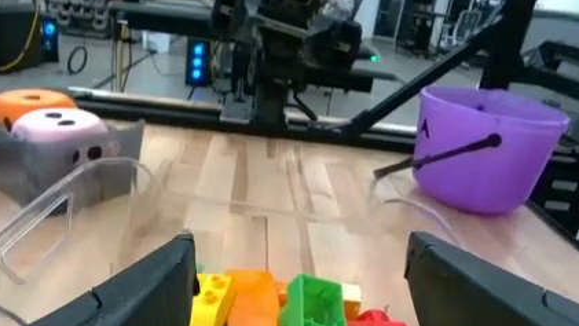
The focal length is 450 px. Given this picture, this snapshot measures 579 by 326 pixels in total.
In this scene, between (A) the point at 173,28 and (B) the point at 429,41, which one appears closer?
(A) the point at 173,28

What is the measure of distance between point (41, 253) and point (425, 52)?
5.04 metres

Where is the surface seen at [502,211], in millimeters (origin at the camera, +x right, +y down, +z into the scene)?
(268, 61, 575)

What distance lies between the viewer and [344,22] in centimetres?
55.8

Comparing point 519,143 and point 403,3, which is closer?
point 519,143

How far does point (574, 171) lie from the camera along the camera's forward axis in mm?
771

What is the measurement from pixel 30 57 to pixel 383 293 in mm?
4449

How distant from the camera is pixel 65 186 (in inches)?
17.00

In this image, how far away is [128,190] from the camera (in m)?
0.50

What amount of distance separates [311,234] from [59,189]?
260mm

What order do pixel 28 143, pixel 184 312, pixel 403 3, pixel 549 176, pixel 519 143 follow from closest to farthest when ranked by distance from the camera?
pixel 184 312 < pixel 28 143 < pixel 519 143 < pixel 549 176 < pixel 403 3

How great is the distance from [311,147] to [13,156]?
43.5cm

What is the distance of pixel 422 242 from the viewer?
10.1 centimetres

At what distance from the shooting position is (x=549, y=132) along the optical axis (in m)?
0.52

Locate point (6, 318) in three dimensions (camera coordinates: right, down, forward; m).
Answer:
(-0.197, 0.108, 0.294)

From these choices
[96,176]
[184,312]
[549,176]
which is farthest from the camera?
[549,176]

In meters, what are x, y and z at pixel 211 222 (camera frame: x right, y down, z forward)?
(-0.084, 0.063, 0.470)

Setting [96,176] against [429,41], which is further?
[429,41]

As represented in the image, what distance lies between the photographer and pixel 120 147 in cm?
48.5

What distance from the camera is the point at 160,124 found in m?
0.73

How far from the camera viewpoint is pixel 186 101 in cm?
82.0

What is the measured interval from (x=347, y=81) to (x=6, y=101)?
32.65 inches

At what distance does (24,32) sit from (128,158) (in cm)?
418.2
